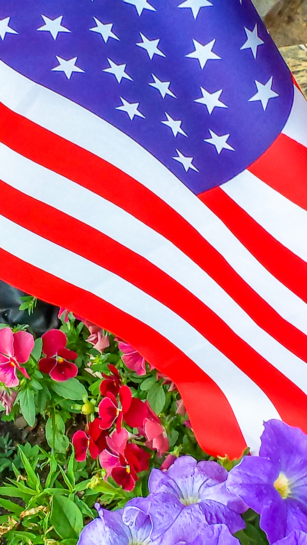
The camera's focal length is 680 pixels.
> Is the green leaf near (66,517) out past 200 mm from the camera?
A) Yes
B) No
A) Yes
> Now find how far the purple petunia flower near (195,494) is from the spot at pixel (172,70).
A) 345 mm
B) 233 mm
B) 233 mm
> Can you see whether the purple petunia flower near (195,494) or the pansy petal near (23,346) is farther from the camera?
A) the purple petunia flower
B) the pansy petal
B) the pansy petal
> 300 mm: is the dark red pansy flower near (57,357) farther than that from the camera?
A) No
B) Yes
B) Yes
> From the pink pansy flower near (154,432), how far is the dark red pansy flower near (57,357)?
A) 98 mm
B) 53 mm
A) 98 mm
